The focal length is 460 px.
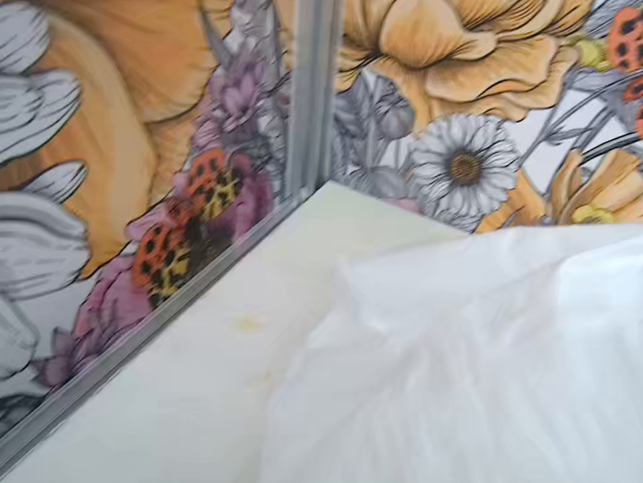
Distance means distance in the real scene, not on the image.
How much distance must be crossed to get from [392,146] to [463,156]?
9.0 cm

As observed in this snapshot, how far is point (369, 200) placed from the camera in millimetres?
563

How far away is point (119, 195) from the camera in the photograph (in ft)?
1.240

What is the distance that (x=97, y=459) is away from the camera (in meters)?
0.293

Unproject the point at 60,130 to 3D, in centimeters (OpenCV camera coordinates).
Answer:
(-14.9, -5.9, 32.1)

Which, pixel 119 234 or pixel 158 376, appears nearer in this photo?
pixel 158 376

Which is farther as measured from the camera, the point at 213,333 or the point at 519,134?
the point at 519,134

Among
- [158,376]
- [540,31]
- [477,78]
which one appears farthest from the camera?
[477,78]

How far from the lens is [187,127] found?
42.0cm

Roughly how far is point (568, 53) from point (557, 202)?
15.0 centimetres

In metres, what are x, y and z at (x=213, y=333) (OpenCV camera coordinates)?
(-0.079, 0.068, 0.377)

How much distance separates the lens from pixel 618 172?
450 mm

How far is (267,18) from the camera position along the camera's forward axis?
471mm

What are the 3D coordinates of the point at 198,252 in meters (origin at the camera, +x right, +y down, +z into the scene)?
(-0.113, 0.013, 0.486)

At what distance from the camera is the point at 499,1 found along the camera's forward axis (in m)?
0.447

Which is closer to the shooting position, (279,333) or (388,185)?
(279,333)

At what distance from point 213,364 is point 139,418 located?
0.186 ft

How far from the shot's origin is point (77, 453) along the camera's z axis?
296 mm

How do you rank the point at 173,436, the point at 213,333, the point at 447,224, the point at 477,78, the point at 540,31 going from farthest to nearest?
the point at 447,224
the point at 477,78
the point at 540,31
the point at 213,333
the point at 173,436

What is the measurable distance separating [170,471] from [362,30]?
17.37 inches

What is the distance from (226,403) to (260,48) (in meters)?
0.311

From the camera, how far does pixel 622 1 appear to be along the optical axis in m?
0.394

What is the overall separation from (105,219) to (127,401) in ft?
0.405
